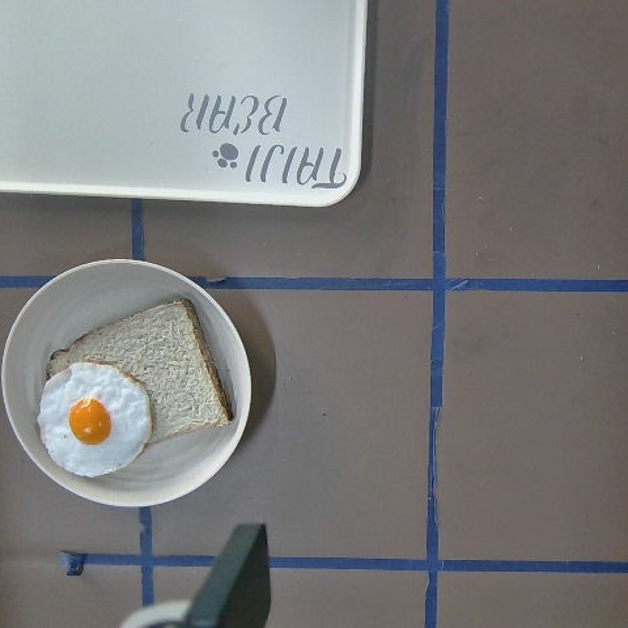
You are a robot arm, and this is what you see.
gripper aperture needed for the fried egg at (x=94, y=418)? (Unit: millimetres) Maybe 93mm.
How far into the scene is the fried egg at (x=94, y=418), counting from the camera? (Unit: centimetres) About 47.8cm.
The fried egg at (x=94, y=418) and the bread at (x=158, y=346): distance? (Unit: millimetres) I'd say 74mm.
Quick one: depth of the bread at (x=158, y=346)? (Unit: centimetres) 48.5cm or so.
